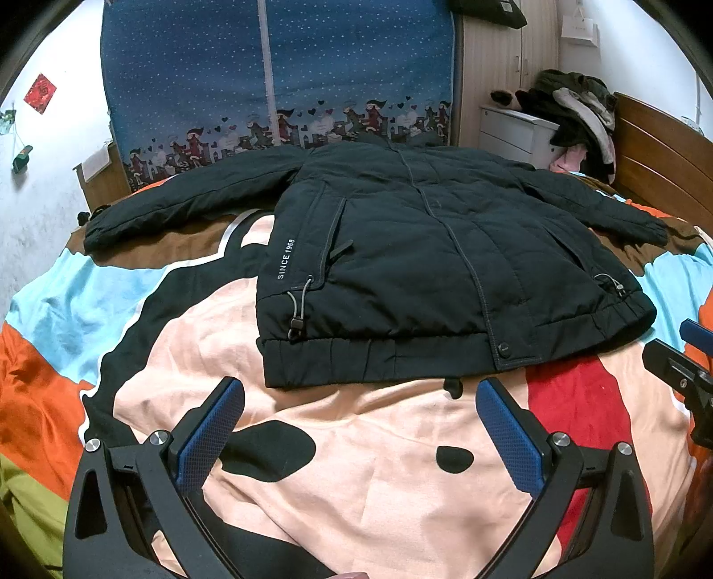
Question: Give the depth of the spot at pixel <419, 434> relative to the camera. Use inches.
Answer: 7.4 in.

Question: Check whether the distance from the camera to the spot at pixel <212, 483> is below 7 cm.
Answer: No.

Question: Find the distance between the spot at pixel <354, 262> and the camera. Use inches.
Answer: 10.0 in.

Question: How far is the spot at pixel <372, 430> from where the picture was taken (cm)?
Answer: 19.2 cm.

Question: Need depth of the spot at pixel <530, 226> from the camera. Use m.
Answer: 0.298 m.

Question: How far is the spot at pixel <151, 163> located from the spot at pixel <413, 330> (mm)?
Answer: 1390 mm.

